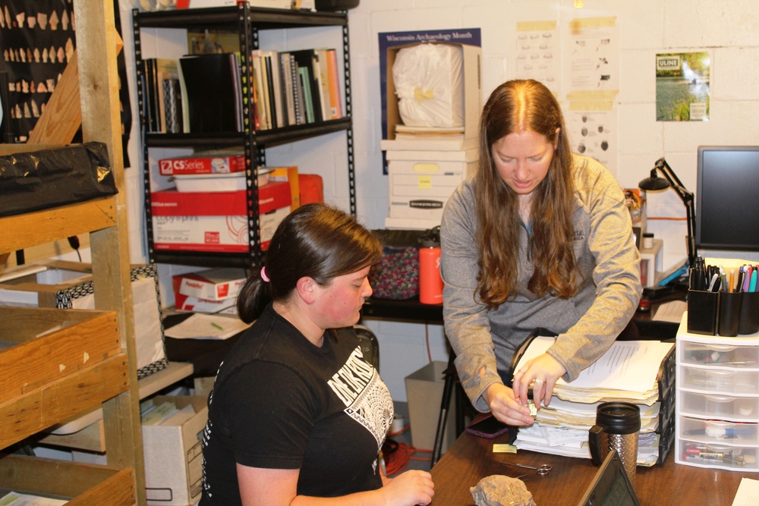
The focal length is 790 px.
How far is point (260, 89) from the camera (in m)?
2.92
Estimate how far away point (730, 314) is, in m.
1.50
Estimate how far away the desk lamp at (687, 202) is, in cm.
279.3
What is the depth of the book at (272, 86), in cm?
299.9
